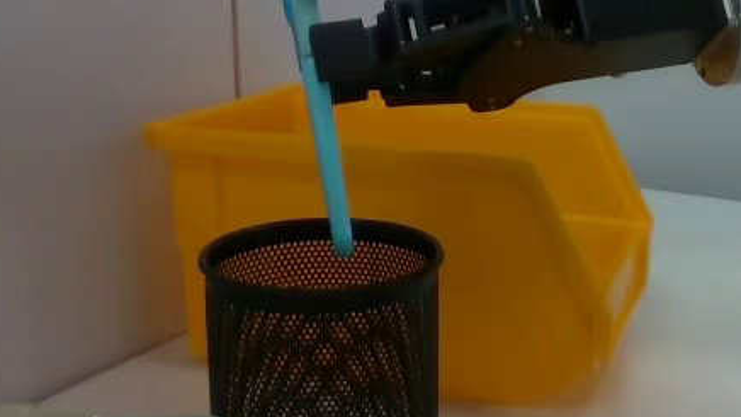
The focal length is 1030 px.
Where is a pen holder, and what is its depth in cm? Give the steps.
Location: (322, 339)
Edges: (210, 389), (438, 394)
Size in the image = √((438 − 210)² + (394 − 389)²) = 228 px
Physical size ≈ 7.6 cm
Distance = focal length × physical size ÷ size in the image = 1030 × 7.6 ÷ 228 = 34.3 cm
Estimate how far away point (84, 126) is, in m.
0.468
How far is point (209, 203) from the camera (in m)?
0.475
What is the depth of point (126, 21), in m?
0.480
